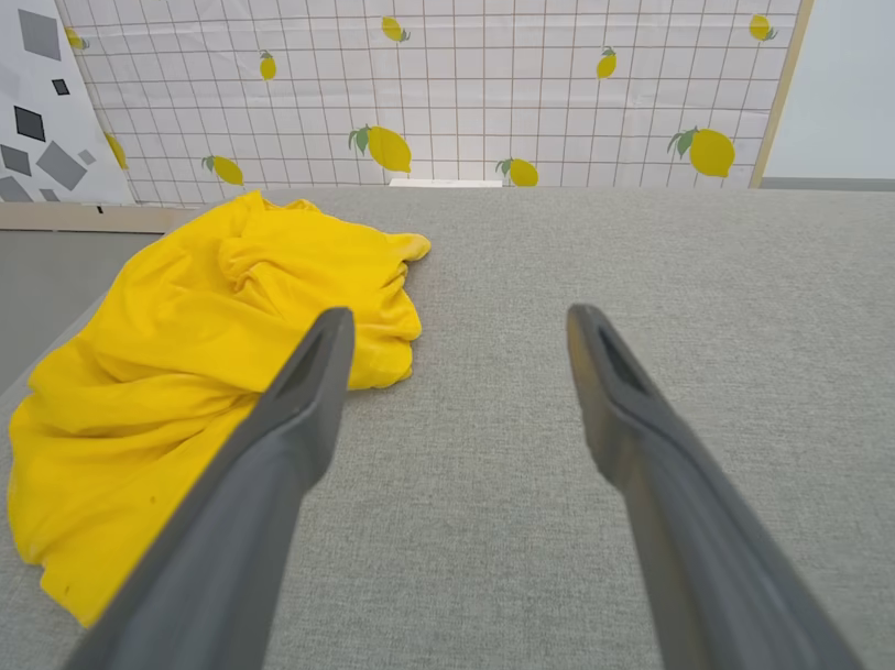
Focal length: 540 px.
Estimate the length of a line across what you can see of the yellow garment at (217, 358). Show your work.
True size: about 25.0 cm
Edge pixels: (9, 520), (379, 232)
Apparent size = sqrt((379 - 9)^2 + (520 - 232)^2) = 469 px
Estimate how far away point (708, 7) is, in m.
0.822
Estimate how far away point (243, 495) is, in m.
0.067
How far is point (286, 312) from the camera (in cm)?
29.1
